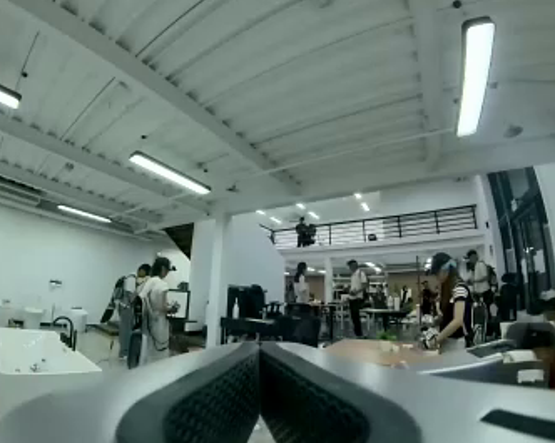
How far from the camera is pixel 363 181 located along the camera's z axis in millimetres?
3693

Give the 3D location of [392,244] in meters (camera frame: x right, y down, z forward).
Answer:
(2.892, 0.588, 6.126)

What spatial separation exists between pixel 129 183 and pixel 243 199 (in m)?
2.003

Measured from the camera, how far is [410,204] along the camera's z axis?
6428 millimetres

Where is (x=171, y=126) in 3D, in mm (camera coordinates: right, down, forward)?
(-1210, -1105, 2654)

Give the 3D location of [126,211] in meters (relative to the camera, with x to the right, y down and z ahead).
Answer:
(-3.227, -0.216, 4.860)

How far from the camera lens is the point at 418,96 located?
85.35 inches

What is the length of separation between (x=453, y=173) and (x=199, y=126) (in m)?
3.338

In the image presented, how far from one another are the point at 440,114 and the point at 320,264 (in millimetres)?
4303

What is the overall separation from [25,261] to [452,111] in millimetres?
7648

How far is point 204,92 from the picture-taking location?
218.6cm

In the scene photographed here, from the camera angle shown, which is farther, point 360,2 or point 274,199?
point 274,199

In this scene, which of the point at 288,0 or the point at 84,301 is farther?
the point at 84,301

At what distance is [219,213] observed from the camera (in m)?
4.808

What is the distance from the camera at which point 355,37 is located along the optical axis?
1632mm

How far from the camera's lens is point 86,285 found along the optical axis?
470.2cm

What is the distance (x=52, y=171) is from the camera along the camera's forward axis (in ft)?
11.494

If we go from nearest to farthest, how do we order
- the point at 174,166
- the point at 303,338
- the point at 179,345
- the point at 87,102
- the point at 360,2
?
the point at 360,2
the point at 87,102
the point at 303,338
the point at 174,166
the point at 179,345

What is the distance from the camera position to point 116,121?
2475 mm

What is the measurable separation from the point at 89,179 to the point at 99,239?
174.6 cm

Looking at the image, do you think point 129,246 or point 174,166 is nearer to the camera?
point 174,166

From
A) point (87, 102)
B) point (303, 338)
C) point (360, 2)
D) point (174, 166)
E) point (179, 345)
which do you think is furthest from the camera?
point (179, 345)

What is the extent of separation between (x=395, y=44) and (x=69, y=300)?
6.927 meters
